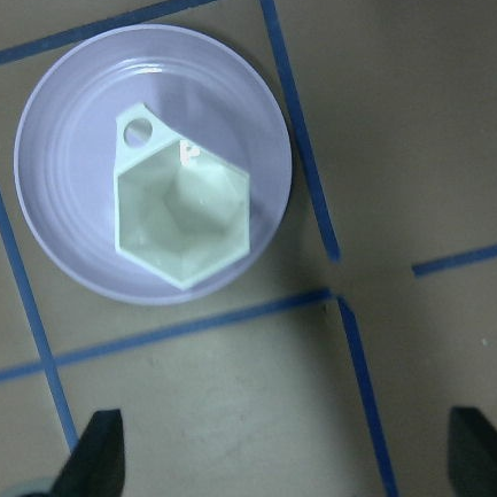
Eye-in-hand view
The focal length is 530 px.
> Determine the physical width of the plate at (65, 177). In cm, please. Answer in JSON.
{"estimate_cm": 21.4}
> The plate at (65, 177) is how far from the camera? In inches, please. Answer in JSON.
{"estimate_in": 16.8}
